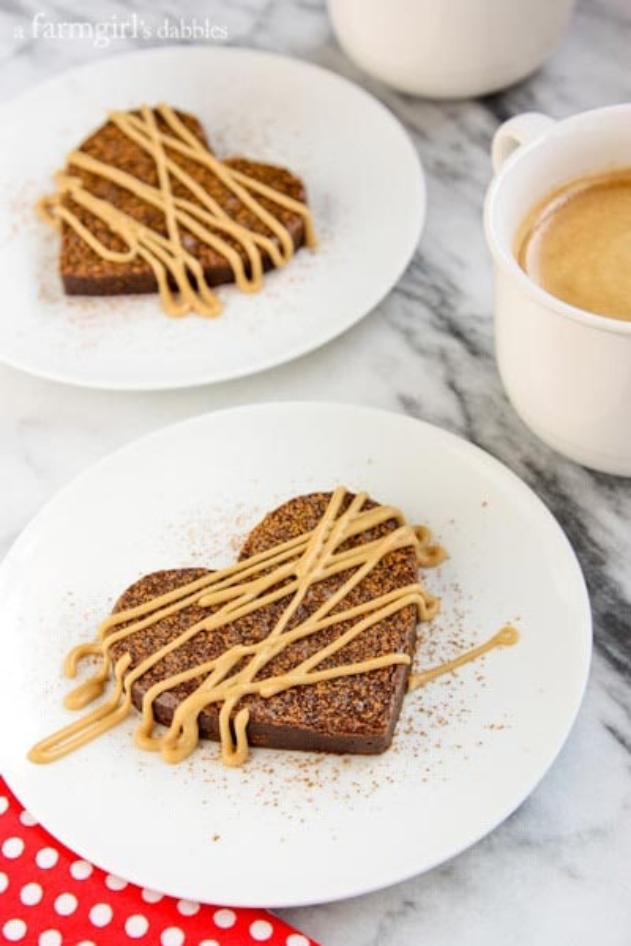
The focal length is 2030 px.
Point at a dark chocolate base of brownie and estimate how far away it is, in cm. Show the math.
Pixel: (305, 705)
Endpoints: (119, 642), (412, 655)
Apparent span = sqrt((412 - 119)^2 + (655 - 642)^2) = 293 px
True span: about 7.8 cm
Distance = focal length * true span / apparent span = 2030 * 7.8 / 293 = 54.0 cm
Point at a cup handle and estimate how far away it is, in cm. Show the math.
Pixel: (518, 136)
Endpoints: (491, 156), (548, 115)
Apparent span = sqrt((548 - 491)^2 + (156 - 115)^2) = 70 px
True span: about 2.0 cm
Distance = focal length * true span / apparent span = 2030 * 2.0 / 70 = 58.0 cm
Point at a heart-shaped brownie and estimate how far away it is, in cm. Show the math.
Pixel: (276, 637)
Endpoints: (59, 741), (440, 558)
Apparent span = sqrt((440 - 59)^2 + (741 - 558)^2) = 423 px
True span: about 11.6 cm
Distance = focal length * true span / apparent span = 2030 * 11.6 / 423 = 55.7 cm
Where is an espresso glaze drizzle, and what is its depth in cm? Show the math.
Pixel: (242, 601)
Endpoints: (29, 757), (431, 544)
Apparent span = sqrt((431 - 29)^2 + (757 - 544)^2) = 455 px
True span: about 12.6 cm
Distance = focal length * true span / apparent span = 2030 * 12.6 / 455 = 56.2 cm
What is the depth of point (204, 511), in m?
0.59
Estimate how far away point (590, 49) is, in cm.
73.6
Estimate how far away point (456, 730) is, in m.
0.54
